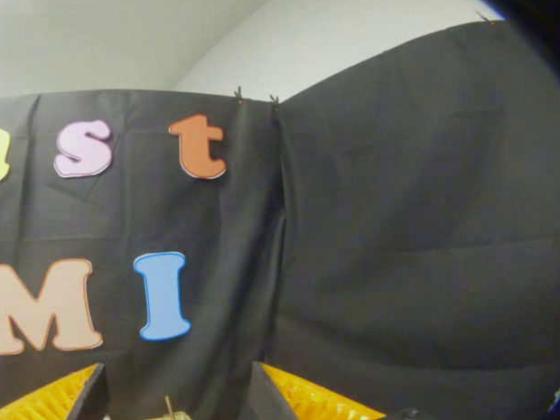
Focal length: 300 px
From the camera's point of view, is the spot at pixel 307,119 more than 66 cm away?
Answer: Yes
